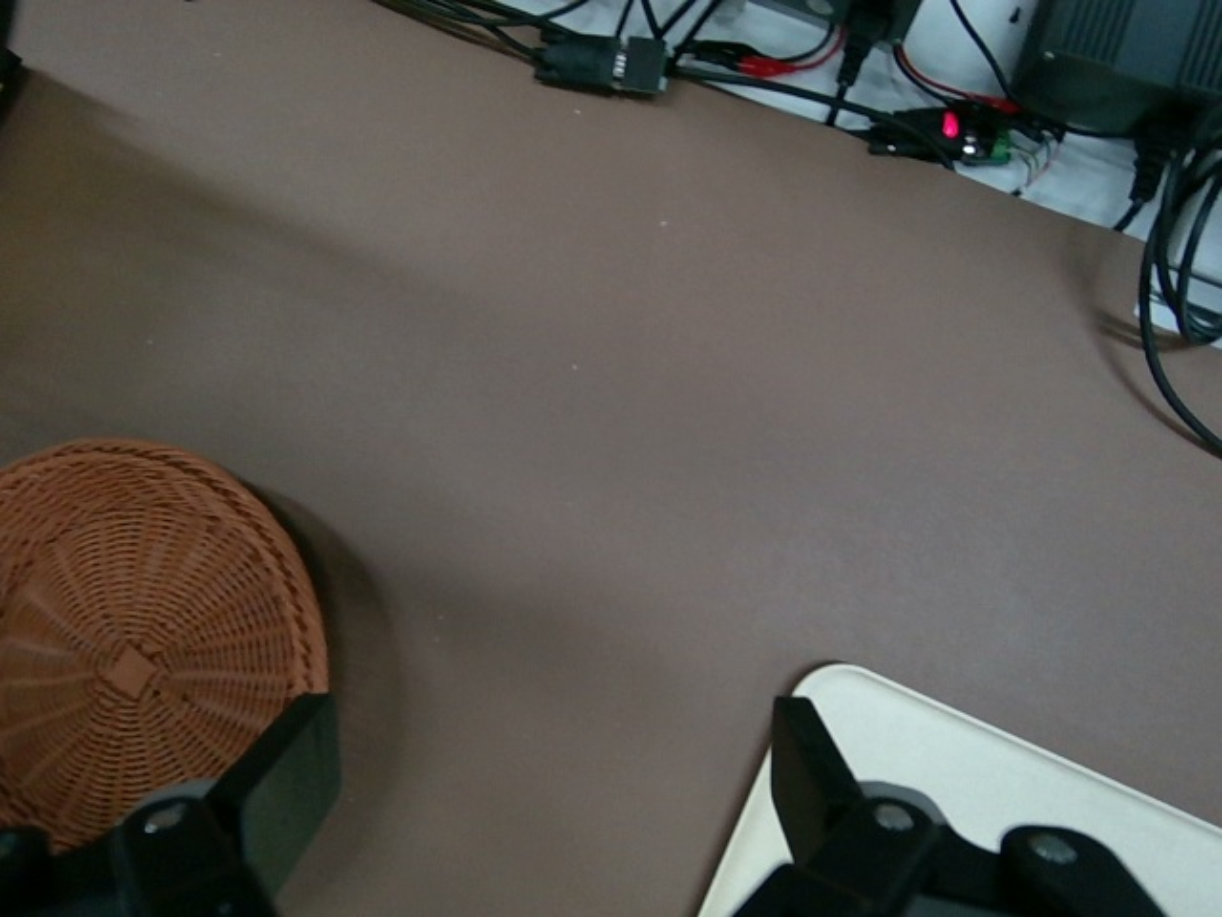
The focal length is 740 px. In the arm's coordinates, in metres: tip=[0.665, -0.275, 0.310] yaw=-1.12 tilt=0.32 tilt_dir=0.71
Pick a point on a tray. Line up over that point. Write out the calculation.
Tray: at (995, 786)
Going straight down, the gripper lands at: (637, 620)
Offset right in the image: about 0.211 m
Offset up in the image: about -0.097 m
Image right, in the arm's axes = (cos(yaw), sin(yaw)) = (cos(-1.12), sin(-1.12)) = (0.436, -0.900)
Image up, in the arm's axes = (-sin(yaw), cos(yaw)) = (0.900, 0.436)
Move = offset right * image right + offset up * image up = 0.211 * (0.436, -0.900) + (-0.097) * (0.900, 0.436) = (0.005, -0.232) m
Target = tip + move = (0.665, -0.275) + (0.005, -0.232) = (0.670, -0.507) m
Length of the move = sqrt(0.005^2 + (-0.232)^2) = 0.232 m
Lined up before the move (within 0.02 m)? 0.232 >= 0.02, so no
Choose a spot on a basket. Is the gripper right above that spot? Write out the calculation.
Basket: at (136, 667)
Going straight down, the gripper lands at: (637, 620)
Offset right in the image: about -0.317 m
Offset up in the image: about -0.026 m
Image right, in the arm's axes = (cos(yaw), sin(yaw)) = (cos(-1.12), sin(-1.12)) = (0.436, -0.900)
Image up, in the arm's axes = (-sin(yaw), cos(yaw)) = (0.900, 0.436)
Move = offset right * image right + offset up * image up = -0.317 * (0.436, -0.900) + (-0.026) * (0.900, 0.436) = (-0.162, 0.274) m
Target = tip + move = (0.665, -0.275) + (-0.162, 0.274) = (0.503, -0.001) m
Length of the move = sqrt((-0.162)^2 + 0.274^2) = 0.318 m
Lined up (within 0.02 m)? 0.318 >= 0.02, so no
